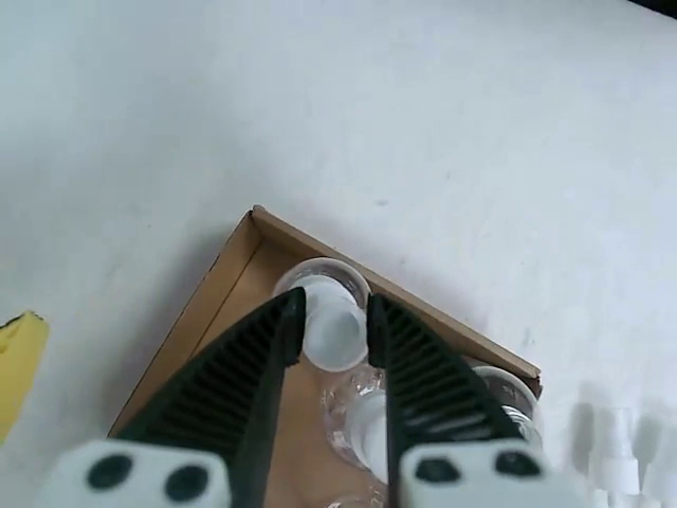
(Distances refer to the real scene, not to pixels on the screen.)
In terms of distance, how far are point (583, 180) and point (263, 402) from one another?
0.850ft

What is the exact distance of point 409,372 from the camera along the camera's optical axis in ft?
0.341

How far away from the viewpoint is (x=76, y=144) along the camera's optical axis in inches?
11.78

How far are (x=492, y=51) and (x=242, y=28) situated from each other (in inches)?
6.33

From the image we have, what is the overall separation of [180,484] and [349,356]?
66 millimetres

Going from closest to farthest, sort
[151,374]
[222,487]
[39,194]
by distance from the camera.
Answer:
[222,487] < [151,374] < [39,194]

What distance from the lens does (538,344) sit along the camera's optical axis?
0.270 meters

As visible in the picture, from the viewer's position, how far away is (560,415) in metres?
0.263

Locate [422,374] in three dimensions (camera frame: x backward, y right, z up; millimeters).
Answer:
(-103, 19, -27)

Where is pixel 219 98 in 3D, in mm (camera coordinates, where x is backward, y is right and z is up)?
(-303, -72, 94)

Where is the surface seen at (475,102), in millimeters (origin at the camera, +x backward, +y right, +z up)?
(-300, 89, 91)

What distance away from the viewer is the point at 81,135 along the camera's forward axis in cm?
30.0

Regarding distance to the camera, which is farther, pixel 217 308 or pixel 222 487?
pixel 217 308

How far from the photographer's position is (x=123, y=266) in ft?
0.929

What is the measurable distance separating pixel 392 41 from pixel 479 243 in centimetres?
14.1

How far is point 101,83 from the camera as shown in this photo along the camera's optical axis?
30.7 cm

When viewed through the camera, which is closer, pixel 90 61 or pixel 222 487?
pixel 222 487

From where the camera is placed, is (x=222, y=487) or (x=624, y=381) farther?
(x=624, y=381)

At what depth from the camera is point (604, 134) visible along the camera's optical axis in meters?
0.295

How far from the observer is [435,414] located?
3.61 inches

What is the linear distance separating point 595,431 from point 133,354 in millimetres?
257

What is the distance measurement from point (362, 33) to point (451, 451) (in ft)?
0.942

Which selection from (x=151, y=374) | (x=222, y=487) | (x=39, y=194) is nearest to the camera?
(x=222, y=487)
